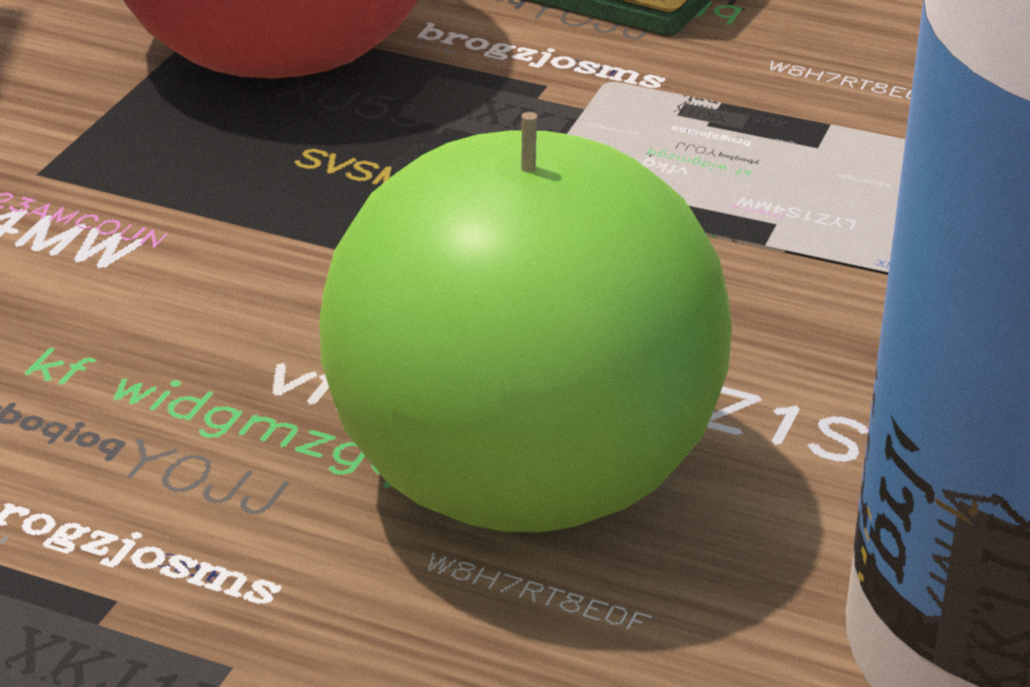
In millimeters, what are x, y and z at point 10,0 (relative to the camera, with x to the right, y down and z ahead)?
(-125, -85, 578)

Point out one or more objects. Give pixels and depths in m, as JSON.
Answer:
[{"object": "card", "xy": [760, 172], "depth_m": 0.515}]

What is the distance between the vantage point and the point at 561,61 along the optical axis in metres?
0.556

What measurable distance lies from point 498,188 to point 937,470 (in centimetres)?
8.7

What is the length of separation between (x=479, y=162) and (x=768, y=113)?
0.518ft

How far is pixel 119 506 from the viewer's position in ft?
1.381

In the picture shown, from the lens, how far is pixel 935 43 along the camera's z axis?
0.323 meters

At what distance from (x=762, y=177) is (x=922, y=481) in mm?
169

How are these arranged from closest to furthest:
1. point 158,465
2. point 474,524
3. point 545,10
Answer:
point 474,524
point 158,465
point 545,10

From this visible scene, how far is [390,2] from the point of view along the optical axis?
522 mm

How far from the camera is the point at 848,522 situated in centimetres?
42.0

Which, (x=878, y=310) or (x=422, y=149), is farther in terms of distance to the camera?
(x=422, y=149)

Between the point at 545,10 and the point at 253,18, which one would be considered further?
the point at 545,10

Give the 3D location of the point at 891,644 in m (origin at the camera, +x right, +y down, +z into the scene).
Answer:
(0.061, 0.048, 0.376)

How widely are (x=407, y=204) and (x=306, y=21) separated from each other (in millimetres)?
134

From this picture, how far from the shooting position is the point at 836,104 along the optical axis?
0.541m

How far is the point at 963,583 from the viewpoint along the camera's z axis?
14.01 inches

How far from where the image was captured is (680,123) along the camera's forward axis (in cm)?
53.2
